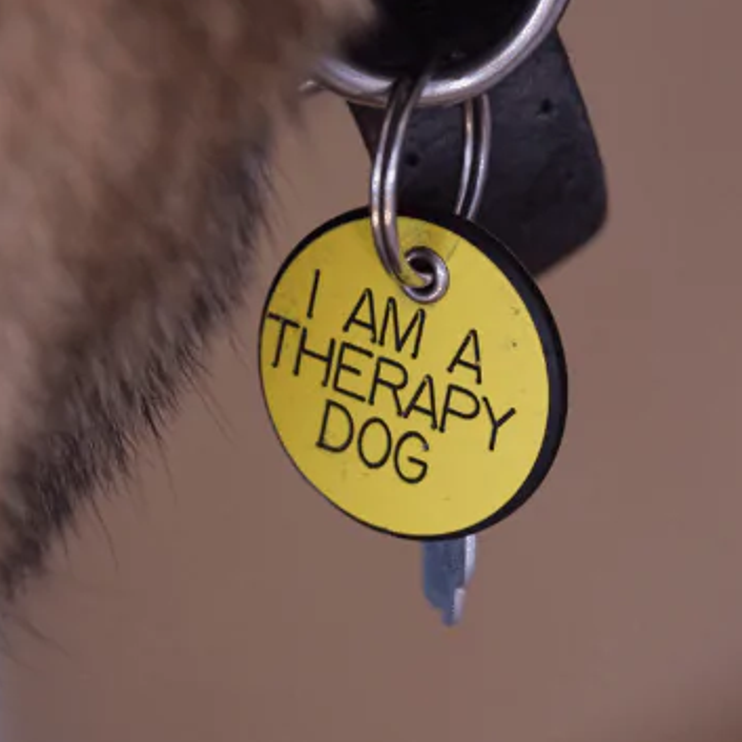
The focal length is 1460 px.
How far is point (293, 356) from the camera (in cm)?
13.9
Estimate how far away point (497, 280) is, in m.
0.127
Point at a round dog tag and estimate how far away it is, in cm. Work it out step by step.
Location: (413, 379)
Edges: (303, 244), (518, 505)
Size in pixels = sqrt((518 - 303)**2 + (505 - 244)**2) = 338 px
Physical size ~ 3.1 cm
Depth = focal length * physical size / size in pixels = 1460 * 3.1 / 338 = 13.4 cm
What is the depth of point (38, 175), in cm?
10.1
